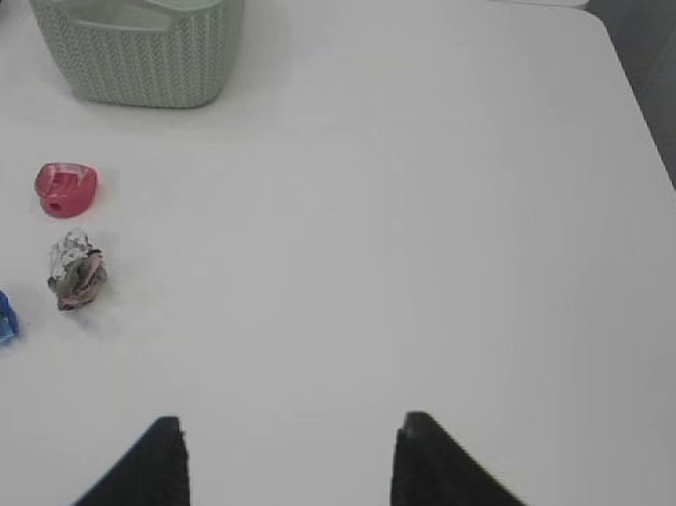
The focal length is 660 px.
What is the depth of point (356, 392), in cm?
38.0
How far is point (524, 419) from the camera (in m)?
0.376
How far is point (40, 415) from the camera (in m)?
0.360
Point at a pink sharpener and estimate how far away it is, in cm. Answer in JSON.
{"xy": [67, 186], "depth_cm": 44.1}
